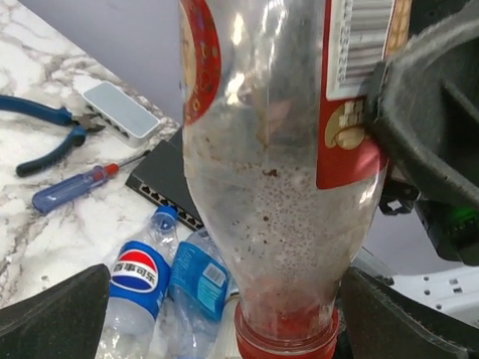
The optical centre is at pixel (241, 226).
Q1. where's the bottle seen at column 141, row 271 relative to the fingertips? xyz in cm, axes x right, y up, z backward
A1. -9.4, -2.6, -24.5

